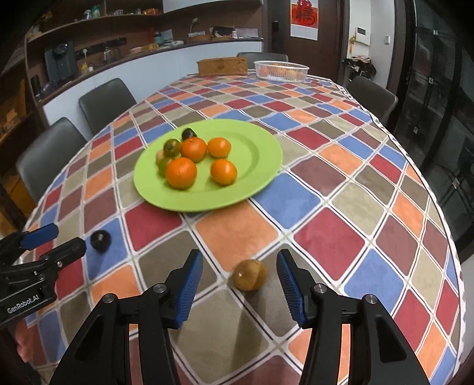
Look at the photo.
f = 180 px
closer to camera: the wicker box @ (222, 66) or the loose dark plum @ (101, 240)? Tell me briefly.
Should be the loose dark plum.
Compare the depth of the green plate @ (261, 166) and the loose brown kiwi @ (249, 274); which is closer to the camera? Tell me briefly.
Looks like the loose brown kiwi.
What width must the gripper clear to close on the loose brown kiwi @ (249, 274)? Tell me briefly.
Maybe 2.8 cm.
